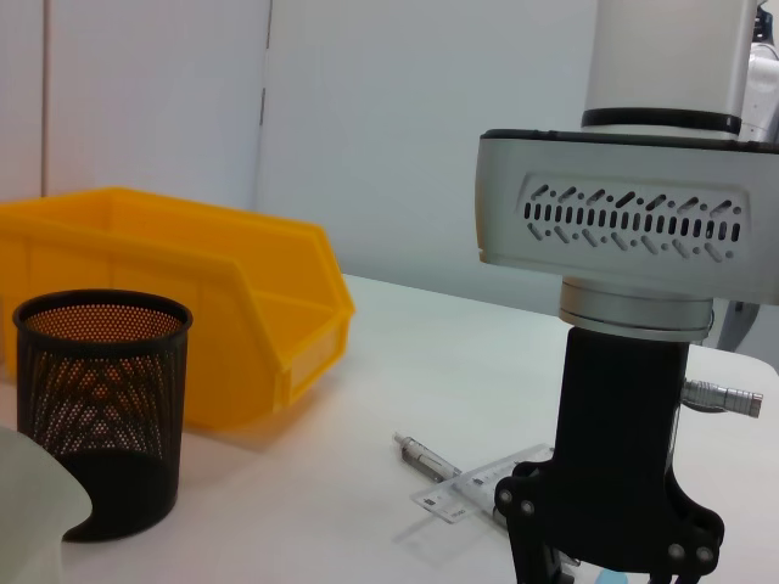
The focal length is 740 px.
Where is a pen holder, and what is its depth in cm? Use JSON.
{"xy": [105, 408], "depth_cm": 34.7}
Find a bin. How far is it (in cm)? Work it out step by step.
Location: (183, 316)
Edge pixels: (103, 290), (103, 540)
Size in pixels = 540 − 290 = 250 px
True size ≈ 13.0 cm
Depth = focal length × true size / size in pixels = 740 × 13.0 / 250 = 38.5 cm
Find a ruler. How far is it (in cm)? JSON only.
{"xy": [481, 486], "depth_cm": 43.8}
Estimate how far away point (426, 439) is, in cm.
50.9
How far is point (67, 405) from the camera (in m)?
0.343
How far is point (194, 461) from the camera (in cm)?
44.5
